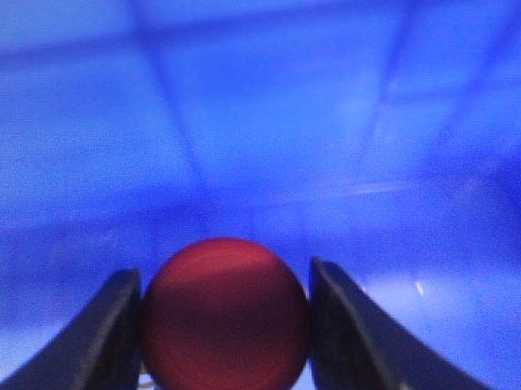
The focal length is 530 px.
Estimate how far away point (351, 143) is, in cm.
17.4
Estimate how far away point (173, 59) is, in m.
0.124
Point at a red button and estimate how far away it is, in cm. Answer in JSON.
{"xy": [226, 308], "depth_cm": 11.1}
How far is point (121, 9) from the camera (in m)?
0.106
